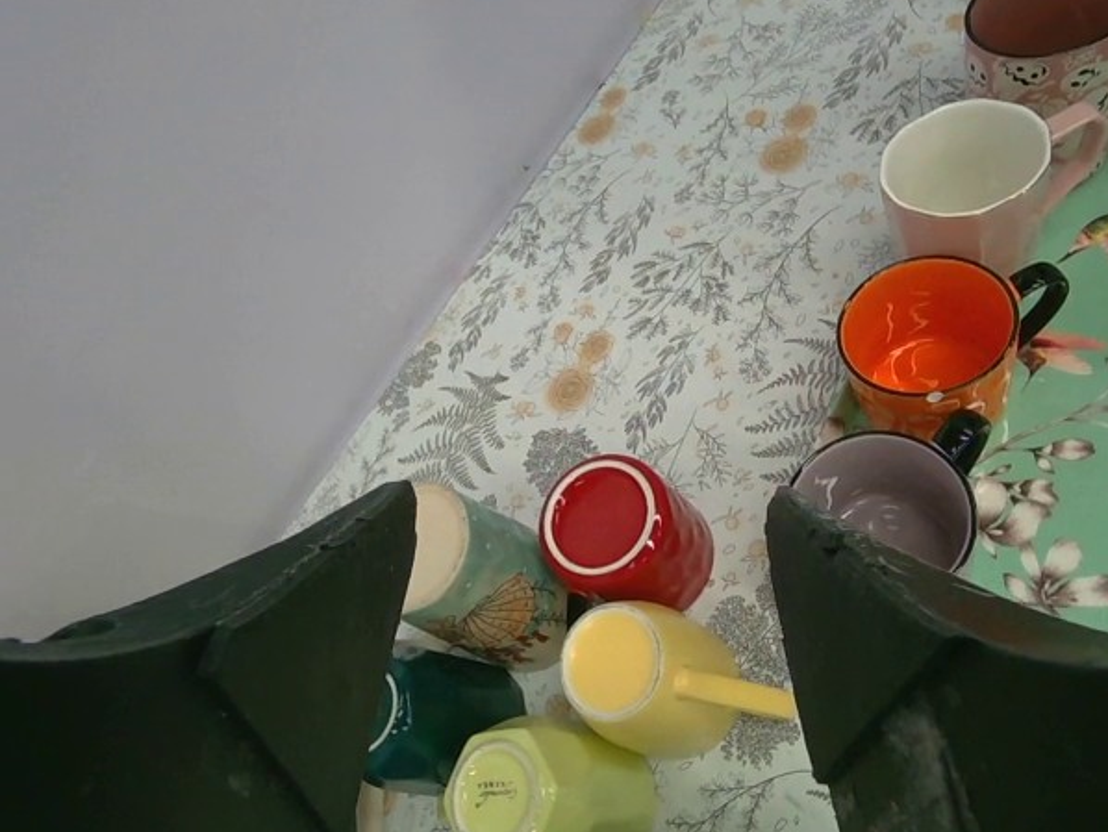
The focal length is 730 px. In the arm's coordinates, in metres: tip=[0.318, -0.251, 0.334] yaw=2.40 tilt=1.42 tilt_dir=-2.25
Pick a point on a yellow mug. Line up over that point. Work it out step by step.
Yellow mug: pixel (653, 680)
Where the gripper would land: (827, 716)
Offset right in the image ≈ -0.065 m
Offset up in the image ≈ 0.007 m
Image right, in the arm's axes = (cos(yaw), sin(yaw)) = (cos(2.40), sin(2.40)) = (-0.737, 0.675)
Image up, in the arm's axes = (-sin(yaw), cos(yaw)) = (-0.675, -0.737)
Move = offset right · image right + offset up · image up = -0.065 · (-0.737, 0.675) + 0.007 · (-0.675, -0.737) = (0.043, -0.049) m
Goal = tip + move = (0.318, -0.251) + (0.043, -0.049) = (0.361, -0.300) m
Distance to move = √(0.043² + (-0.049)²) = 0.065 m
Lined up before moving (within 0.02 m)? 0.065 ≥ 0.02, so no
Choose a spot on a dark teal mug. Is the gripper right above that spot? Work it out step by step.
Dark teal mug: pixel (441, 699)
Where the gripper would land: (827, 716)
Offset right in the image ≈ -0.197 m
Offset up in the image ≈ 0.009 m
Image right, in the arm's axes = (cos(yaw), sin(yaw)) = (cos(2.40), sin(2.40)) = (-0.737, 0.675)
Image up, in the arm's axes = (-sin(yaw), cos(yaw)) = (-0.675, -0.737)
Move = offset right · image right + offset up · image up = -0.197 · (-0.737, 0.675) + 0.009 · (-0.675, -0.737) = (0.139, -0.140) m
Goal = tip + move = (0.318, -0.251) + (0.139, -0.140) = (0.457, -0.391) m
Distance to move = √(0.139² + (-0.140)²) = 0.197 m
Lined up (within 0.02 m)? 0.197 ≥ 0.02, so no
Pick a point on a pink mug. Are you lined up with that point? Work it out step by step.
Pink mug: pixel (973, 184)
Where the gripper would land: (827, 716)
Offset right in the image ≈ 0.141 m
Offset up in the image ≈ 0.274 m
Image right, in the arm's axes = (cos(yaw), sin(yaw)) = (cos(2.40), sin(2.40)) = (-0.737, 0.675)
Image up, in the arm's axes = (-sin(yaw), cos(yaw)) = (-0.675, -0.737)
Move = offset right · image right + offset up · image up = 0.141 · (-0.737, 0.675) + 0.274 · (-0.675, -0.737) = (-0.289, -0.107) m
Goal = tip + move = (0.318, -0.251) + (-0.289, -0.107) = (0.029, -0.358) m
Distance to move = √((-0.289)² + (-0.107)²) = 0.308 m
Lined up (within 0.02 m)? 0.308 ≥ 0.02, so no
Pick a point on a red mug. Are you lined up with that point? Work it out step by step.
Red mug: pixel (623, 536)
Where the gripper would land: (827, 716)
Offset right in the image ≈ -0.085 m
Offset up in the image ≈ 0.088 m
Image right, in the arm's axes = (cos(yaw), sin(yaw)) = (cos(2.40), sin(2.40)) = (-0.737, 0.675)
Image up, in the arm's axes = (-sin(yaw), cos(yaw)) = (-0.675, -0.737)
Move = offset right · image right + offset up · image up = -0.085 · (-0.737, 0.675) + 0.088 · (-0.675, -0.737) = (0.003, -0.122) m
Goal = tip + move = (0.318, -0.251) + (0.003, -0.122) = (0.321, -0.373) m
Distance to move = √(0.003² + (-0.122)²) = 0.122 m
Lined up (within 0.02 m)? 0.122 ≥ 0.02, so no
